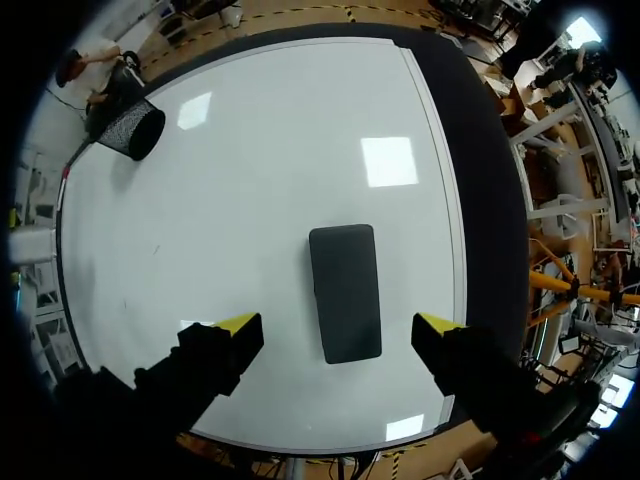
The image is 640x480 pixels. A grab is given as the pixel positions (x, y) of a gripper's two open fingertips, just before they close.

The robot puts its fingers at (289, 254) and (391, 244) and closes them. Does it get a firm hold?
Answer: Yes

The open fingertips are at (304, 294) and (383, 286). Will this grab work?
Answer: Yes

